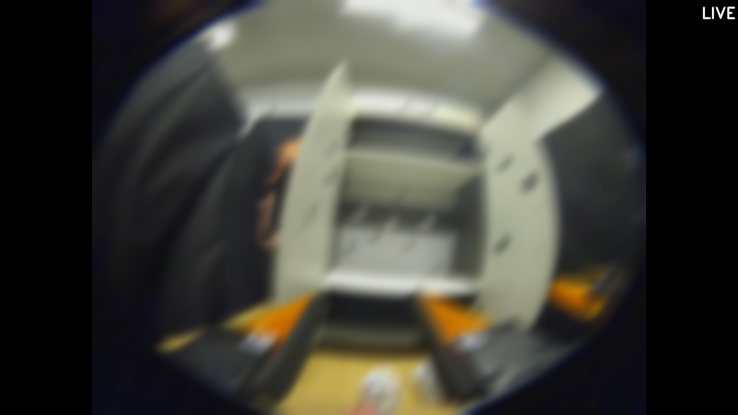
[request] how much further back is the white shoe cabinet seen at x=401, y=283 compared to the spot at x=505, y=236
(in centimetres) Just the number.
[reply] 16.9
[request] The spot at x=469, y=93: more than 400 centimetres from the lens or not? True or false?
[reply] false
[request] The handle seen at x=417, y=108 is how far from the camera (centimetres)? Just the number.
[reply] 57.1
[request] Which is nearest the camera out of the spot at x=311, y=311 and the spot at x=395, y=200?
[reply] spot at x=311, y=311
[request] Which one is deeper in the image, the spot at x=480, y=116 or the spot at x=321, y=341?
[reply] spot at x=480, y=116
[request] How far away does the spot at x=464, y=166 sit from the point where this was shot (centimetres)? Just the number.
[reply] 53.7
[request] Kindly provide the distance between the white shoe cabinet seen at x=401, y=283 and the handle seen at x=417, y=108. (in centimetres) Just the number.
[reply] 69.3
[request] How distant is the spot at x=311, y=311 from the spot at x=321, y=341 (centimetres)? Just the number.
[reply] 49.1
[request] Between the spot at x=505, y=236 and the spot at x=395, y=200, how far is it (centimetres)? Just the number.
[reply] 49.6
